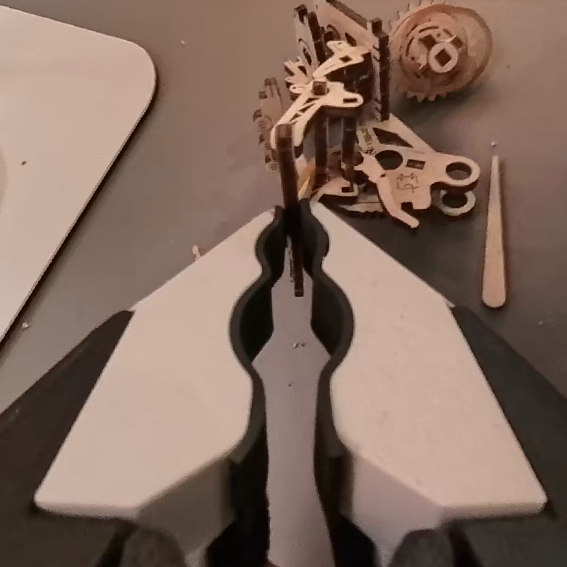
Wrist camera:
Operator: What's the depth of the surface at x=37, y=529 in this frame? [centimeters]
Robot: 6.3 cm
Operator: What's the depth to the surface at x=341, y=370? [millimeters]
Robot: 82 mm
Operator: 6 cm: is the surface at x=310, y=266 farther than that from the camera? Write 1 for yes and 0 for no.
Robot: 1
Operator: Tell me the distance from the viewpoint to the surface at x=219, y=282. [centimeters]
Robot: 10.2 cm
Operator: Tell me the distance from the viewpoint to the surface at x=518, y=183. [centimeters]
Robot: 17.5 cm
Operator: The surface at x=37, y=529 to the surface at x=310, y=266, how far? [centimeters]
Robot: 8.1 cm
